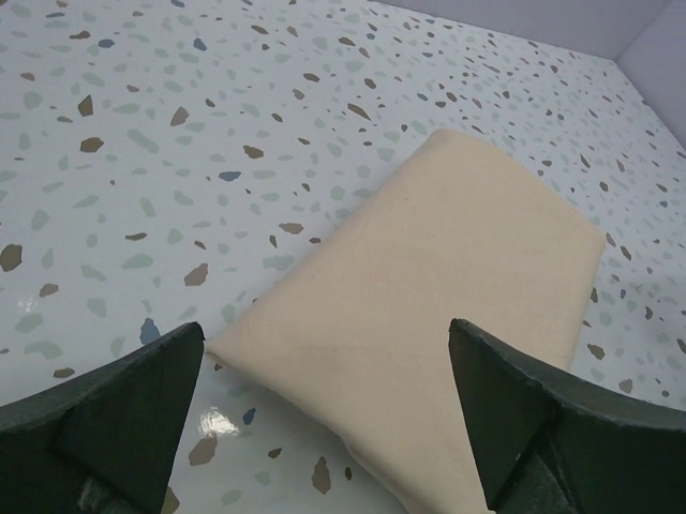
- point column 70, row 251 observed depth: 28 centimeters
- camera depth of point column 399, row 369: 24 centimeters
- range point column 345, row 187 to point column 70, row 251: 23 centimeters
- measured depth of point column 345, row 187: 40 centimeters
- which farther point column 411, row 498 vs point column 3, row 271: Point column 3, row 271
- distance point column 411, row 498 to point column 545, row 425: 16 centimeters
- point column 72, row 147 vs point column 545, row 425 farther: Point column 72, row 147
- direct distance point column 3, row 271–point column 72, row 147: 12 centimeters
